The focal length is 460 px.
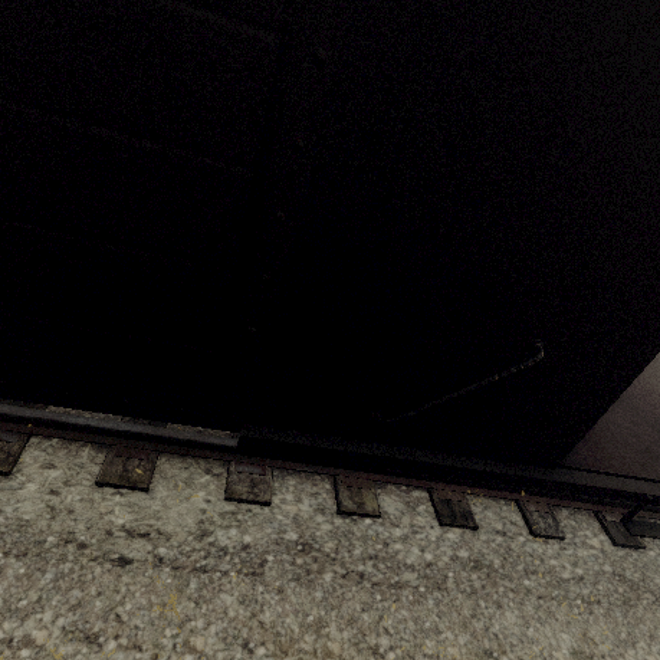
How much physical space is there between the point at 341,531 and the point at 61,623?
2183mm

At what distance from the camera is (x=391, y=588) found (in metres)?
3.79

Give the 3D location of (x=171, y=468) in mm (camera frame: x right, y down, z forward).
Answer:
(-1407, 1231, 3955)

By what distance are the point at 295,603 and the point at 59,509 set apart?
6.41 ft

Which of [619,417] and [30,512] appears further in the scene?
[619,417]

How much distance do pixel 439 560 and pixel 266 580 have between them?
1.59m

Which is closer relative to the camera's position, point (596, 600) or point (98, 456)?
point (98, 456)

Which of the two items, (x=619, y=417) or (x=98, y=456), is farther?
(x=619, y=417)

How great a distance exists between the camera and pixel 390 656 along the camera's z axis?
10.9ft

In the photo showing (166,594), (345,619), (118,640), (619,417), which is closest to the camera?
(118,640)

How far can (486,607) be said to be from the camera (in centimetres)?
392

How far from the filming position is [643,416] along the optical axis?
4700 millimetres

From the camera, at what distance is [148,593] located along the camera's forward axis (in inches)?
125

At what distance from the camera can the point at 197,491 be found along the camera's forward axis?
3.84 meters

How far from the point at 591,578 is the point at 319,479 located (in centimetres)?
286

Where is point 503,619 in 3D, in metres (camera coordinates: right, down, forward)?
(1.51, 2.53, 3.88)

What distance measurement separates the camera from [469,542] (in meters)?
4.27

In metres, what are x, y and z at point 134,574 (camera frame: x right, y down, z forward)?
(-1.46, 1.82, 3.25)

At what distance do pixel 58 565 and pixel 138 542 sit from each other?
549 millimetres

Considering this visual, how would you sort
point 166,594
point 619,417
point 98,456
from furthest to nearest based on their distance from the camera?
point 619,417 > point 98,456 > point 166,594

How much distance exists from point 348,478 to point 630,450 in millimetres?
2526

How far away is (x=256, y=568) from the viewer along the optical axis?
354 cm

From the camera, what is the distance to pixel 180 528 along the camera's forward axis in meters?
3.54
